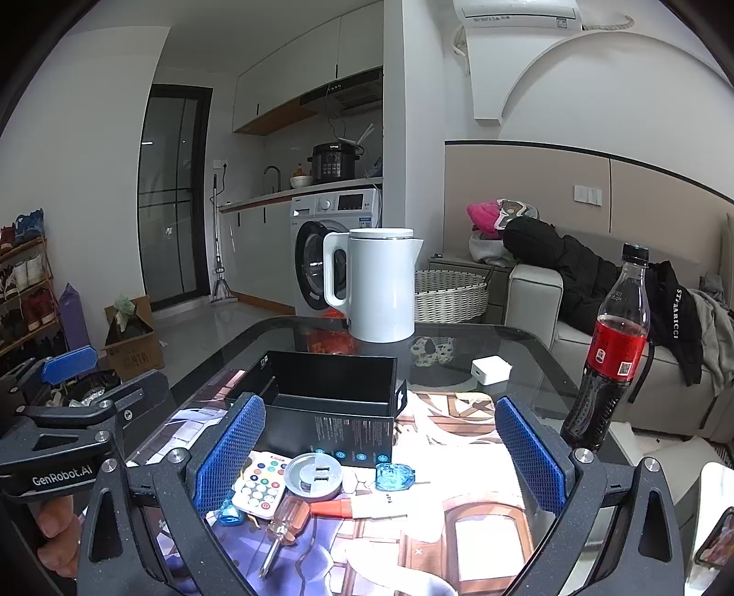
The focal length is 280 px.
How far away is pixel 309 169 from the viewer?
2137 mm

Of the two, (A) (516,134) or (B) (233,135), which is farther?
(B) (233,135)

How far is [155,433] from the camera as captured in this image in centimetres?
26.4

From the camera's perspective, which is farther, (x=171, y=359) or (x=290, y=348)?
(x=171, y=359)

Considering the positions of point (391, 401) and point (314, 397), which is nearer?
point (391, 401)

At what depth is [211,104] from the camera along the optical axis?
1736 millimetres

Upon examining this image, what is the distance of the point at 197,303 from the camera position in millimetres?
2198

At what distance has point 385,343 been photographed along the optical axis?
0.57 m

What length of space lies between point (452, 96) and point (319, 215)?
120.8cm

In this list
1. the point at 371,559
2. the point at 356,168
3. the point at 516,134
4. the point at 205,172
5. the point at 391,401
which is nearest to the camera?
the point at 371,559

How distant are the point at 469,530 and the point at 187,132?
3.05 m

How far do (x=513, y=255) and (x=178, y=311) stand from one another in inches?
101.22

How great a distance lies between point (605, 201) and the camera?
1.09m

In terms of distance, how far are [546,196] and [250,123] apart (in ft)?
8.16

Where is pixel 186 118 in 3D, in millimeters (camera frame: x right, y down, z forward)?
(-1784, -1844, 1631)

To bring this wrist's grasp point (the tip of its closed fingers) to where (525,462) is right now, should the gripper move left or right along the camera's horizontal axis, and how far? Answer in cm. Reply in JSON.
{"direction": "right", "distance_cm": 4.9}

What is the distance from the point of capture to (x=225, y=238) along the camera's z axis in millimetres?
2261

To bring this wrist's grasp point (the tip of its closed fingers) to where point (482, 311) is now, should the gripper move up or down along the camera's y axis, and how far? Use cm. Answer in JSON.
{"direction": "up", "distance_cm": 6.1}

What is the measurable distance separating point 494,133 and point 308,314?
161.1 cm

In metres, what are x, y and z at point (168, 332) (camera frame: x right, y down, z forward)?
(-1.587, 0.107, 1.671)

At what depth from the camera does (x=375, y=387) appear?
1.178 feet

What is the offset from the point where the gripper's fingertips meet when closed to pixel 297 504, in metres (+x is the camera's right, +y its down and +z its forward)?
(-0.070, 0.120, 0.062)

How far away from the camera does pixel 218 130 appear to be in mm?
1921

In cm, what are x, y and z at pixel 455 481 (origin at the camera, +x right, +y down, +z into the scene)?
(7.6, 16.6, 24.4)

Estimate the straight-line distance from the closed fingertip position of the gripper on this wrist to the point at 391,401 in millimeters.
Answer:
141

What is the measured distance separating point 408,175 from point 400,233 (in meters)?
0.85

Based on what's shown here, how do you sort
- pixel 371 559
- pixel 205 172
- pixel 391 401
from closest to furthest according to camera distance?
pixel 371 559
pixel 391 401
pixel 205 172
